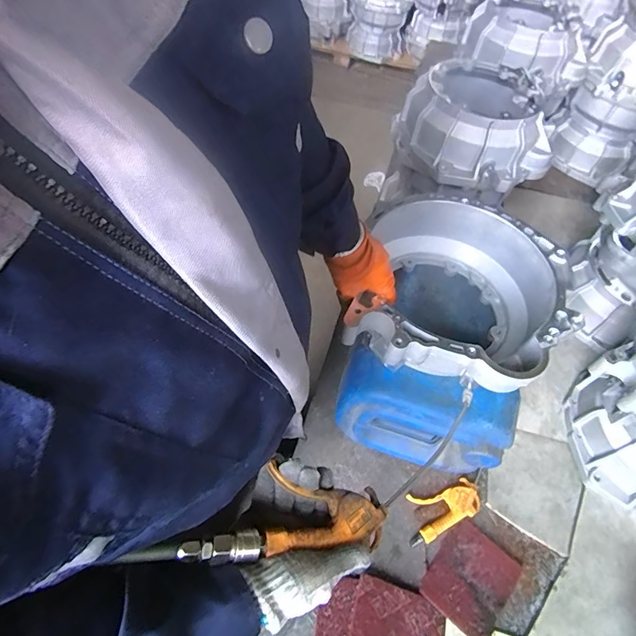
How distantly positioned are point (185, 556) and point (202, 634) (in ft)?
0.167

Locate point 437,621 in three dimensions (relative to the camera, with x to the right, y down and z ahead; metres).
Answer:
(0.195, 0.495, 0.692)

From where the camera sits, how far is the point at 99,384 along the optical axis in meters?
0.156

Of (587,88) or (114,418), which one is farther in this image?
(587,88)

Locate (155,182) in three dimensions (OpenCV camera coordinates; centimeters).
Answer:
(-5.6, -4.7, 14.7)

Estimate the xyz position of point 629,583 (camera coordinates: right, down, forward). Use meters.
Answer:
(0.546, 0.466, 0.743)

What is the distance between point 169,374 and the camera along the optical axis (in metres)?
0.178

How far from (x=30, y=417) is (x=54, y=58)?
10.6 centimetres

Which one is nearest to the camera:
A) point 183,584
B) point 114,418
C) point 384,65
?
point 114,418

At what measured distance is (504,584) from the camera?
2.393 feet

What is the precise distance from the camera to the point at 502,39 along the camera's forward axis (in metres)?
1.106

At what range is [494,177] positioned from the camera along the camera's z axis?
2.998 ft

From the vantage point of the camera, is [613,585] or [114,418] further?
[613,585]

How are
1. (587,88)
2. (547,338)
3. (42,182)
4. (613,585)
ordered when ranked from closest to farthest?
(42,182) < (547,338) < (613,585) < (587,88)

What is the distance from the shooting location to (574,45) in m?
1.127

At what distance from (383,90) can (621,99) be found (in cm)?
162.4

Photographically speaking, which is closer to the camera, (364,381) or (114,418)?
(114,418)

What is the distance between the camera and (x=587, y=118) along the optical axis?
4.252 ft

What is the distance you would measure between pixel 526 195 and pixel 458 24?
51.10 inches

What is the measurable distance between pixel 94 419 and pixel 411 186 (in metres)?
1.021

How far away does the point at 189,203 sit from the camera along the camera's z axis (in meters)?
0.156

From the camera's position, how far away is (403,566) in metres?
0.737

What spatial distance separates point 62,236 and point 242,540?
282 millimetres
